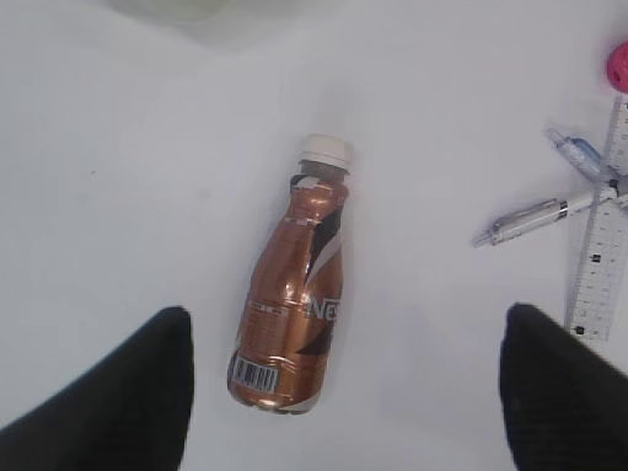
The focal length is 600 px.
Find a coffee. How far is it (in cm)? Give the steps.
Pixel: (298, 298)
Edges: (267, 410), (334, 137)
Apparent size = sqrt((334 - 267)**2 + (410 - 137)**2) = 281 px
True size ~ 16.4 cm
Depth = focal length * true size / apparent size = 600 * 16.4 / 281 = 35.0 cm
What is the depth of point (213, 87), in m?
0.413
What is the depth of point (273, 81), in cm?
41.4
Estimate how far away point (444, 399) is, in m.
0.402
